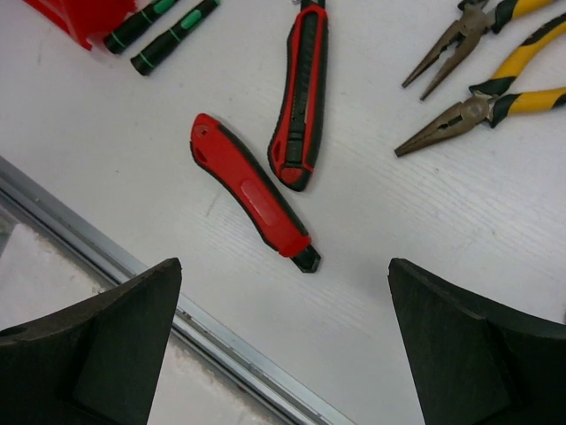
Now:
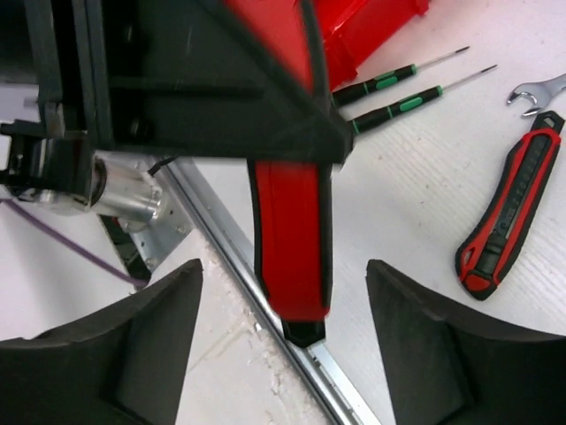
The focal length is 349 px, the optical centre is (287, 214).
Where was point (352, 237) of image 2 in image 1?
[177, 175]
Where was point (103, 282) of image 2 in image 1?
out of view
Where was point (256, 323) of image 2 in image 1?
hidden
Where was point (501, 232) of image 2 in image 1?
[300, 118]
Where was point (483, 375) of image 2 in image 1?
on the gripper
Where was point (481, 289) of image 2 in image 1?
[296, 179]
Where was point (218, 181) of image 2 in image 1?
[31, 164]
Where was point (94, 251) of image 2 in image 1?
out of view
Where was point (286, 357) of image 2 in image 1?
hidden
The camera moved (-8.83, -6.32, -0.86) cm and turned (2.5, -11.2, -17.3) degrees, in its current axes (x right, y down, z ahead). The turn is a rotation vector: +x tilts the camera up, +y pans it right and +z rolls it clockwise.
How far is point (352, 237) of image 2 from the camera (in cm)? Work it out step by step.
In image 1: (177, 175)
Lens distortion: small
Without the rotation = (177, 175) rotated by (-2.5, 11.2, 17.3) degrees = (261, 172)
Parallax in x = 261 - 352 = -91 px
Pixels from centre = 261 - 287 = -26 px
Depth = (focal length · move right - pixels from centre · move ahead) / parallax = (349 · (-8.83) - (-26) · (-0.86)) / (-91) = (-3081.67 - 22.36) / (-91) = -3104.03 / (-91) = 34.1 cm
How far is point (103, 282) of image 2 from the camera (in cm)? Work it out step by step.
In image 1: out of view, so can't triangulate
Depth by eye ≈ 47.2 cm
